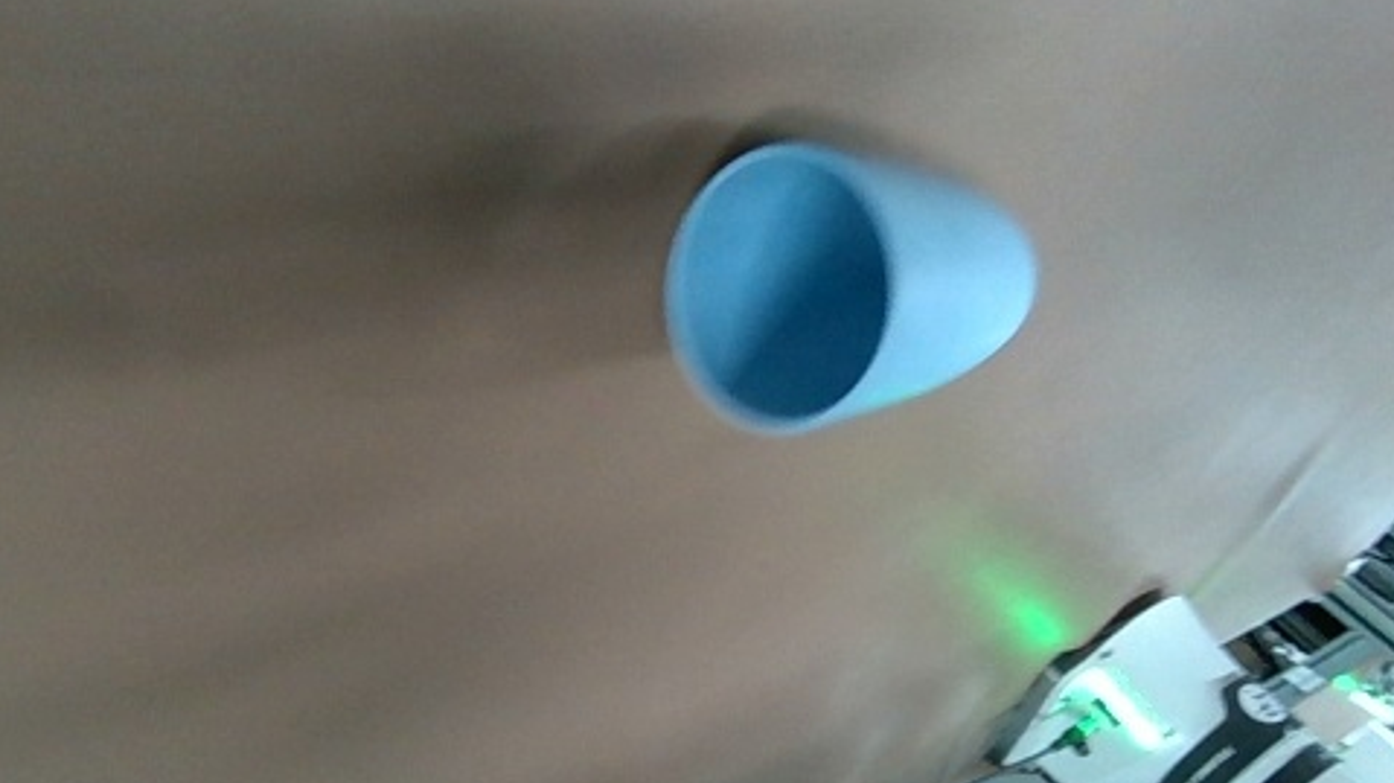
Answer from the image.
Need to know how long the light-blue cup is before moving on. 11.2 centimeters
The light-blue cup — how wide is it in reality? 7.9 centimeters
